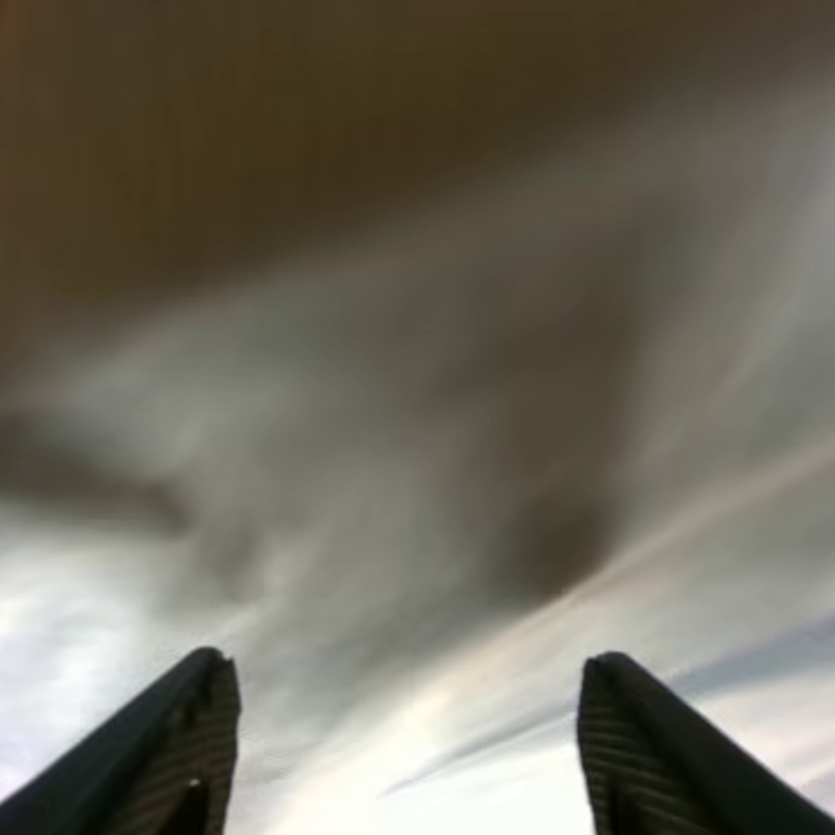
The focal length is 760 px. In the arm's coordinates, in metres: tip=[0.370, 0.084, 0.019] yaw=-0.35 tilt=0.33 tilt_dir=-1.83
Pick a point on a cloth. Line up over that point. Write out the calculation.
Cloth: pixel (441, 346)
Where the gripper would land: (401, 549)
Error right in the picture ≈ 0.005 m
Error up in the picture ≈ 0.036 m
Picture right, in the arm's axes = (cos(yaw), sin(yaw)) = (cos(-0.35), sin(-0.35)) = (0.939, -0.343)
Picture up, in the arm's axes = (-sin(yaw), cos(yaw)) = (0.343, 0.939)
Move = error right * picture right + error up * picture up = 0.005 * (0.939, -0.343) + 0.036 * (0.343, 0.939) = (0.017, 0.032) m
New position = tip + move = (0.370, 0.084) + (0.017, 0.032) = (0.387, 0.116) m
Length of the move = sqrt(0.017^2 + 0.032^2) = 0.036 m
Lined up to begin with (within 0.02 m)? 0.036 >= 0.02, so no
